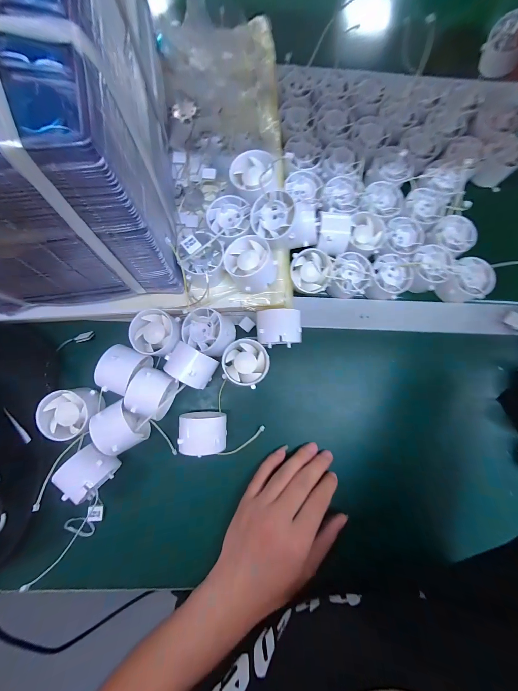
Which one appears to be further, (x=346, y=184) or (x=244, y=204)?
(x=346, y=184)

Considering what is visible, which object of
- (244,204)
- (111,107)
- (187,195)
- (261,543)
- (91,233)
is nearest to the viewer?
(111,107)

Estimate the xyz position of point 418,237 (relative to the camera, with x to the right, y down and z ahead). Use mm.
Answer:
(198, -134, 315)

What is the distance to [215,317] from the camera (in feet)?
0.890

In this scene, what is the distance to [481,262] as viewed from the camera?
0.313 meters

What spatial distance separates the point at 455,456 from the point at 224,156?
0.527m

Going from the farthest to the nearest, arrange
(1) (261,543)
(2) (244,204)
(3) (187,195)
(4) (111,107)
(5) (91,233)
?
(3) (187,195) → (2) (244,204) → (1) (261,543) → (5) (91,233) → (4) (111,107)

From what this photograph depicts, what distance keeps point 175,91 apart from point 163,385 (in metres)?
0.377

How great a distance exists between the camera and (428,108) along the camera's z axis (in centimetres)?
34.3

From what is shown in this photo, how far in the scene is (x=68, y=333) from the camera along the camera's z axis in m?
0.302

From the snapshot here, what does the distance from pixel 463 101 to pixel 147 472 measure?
64.2 centimetres

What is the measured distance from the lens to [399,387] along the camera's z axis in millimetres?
464

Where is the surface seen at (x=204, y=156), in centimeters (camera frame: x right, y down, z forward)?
(-6.8, -23.7, 31.8)

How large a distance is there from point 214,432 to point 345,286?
0.227 meters

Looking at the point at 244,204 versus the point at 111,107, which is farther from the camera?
the point at 244,204

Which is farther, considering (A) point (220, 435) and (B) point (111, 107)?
(A) point (220, 435)

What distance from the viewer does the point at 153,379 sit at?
0.261m

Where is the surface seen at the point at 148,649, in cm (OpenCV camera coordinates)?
(-11.4, 31.3, 26.2)

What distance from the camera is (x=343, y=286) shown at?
307 millimetres

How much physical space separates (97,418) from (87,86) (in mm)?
250

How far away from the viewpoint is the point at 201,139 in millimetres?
319

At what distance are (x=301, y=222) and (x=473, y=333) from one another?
0.291 metres

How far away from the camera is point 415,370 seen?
1.459 ft
